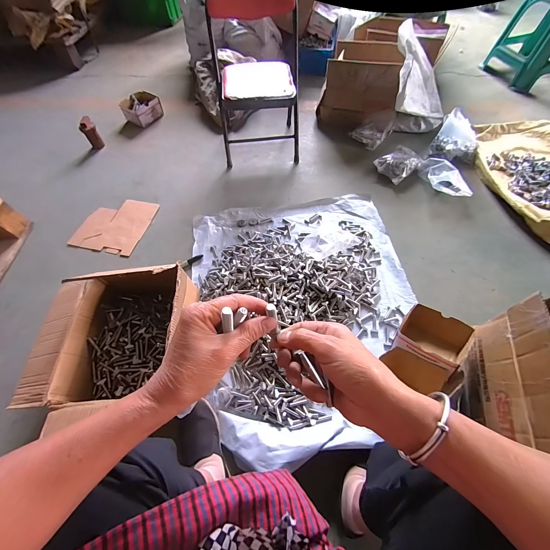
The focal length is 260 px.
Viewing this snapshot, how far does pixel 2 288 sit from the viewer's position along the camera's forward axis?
88.1cm

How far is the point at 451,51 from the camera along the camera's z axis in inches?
65.30

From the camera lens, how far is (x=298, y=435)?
0.597 metres

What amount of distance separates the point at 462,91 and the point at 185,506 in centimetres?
219.3

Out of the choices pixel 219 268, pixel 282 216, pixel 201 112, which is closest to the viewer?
pixel 219 268

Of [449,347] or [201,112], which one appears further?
[201,112]

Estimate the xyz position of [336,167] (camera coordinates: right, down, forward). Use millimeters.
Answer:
(279, -489, 1156)

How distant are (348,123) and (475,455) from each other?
1376 millimetres

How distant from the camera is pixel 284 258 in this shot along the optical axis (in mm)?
815

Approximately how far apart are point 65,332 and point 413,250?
41.68 inches

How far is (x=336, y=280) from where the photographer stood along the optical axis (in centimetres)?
78.6

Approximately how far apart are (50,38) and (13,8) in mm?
250

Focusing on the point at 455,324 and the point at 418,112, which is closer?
the point at 455,324

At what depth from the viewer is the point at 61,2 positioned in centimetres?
161.6

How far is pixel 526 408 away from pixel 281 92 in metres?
1.135

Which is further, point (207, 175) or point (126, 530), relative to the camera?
point (207, 175)

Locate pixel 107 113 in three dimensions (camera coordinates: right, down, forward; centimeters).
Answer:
(-91.5, -88.4, 139.8)

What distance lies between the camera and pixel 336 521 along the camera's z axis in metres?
0.544

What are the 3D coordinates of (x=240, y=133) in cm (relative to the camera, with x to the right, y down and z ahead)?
(-18.1, -73.3, 132.1)

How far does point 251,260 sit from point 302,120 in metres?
0.963

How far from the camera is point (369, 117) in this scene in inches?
47.02

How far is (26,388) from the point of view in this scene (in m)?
0.584

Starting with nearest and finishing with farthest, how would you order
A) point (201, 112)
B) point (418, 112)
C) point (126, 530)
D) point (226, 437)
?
1. point (126, 530)
2. point (226, 437)
3. point (418, 112)
4. point (201, 112)
